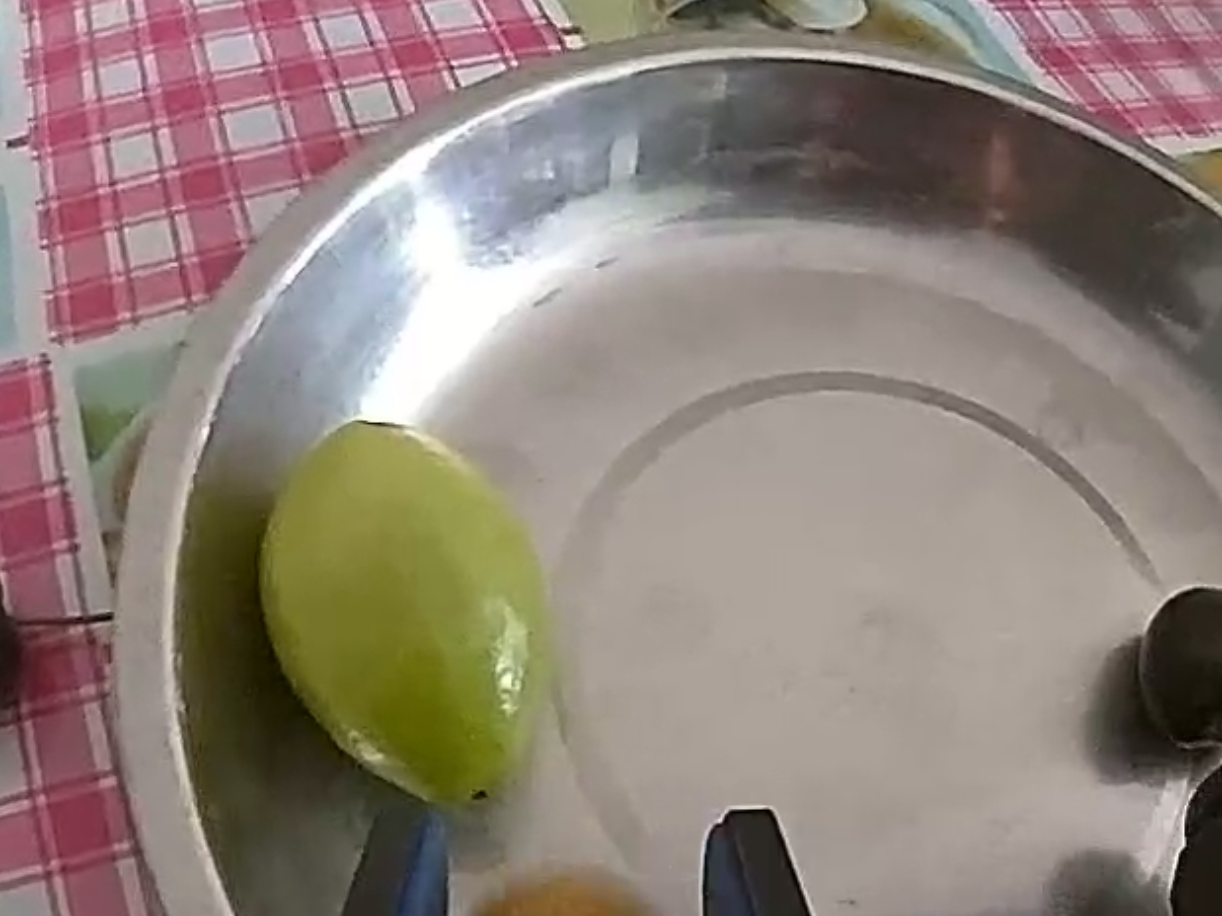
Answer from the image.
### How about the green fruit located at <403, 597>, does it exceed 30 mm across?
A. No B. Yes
B.

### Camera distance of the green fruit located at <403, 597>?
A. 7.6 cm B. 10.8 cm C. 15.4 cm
C.

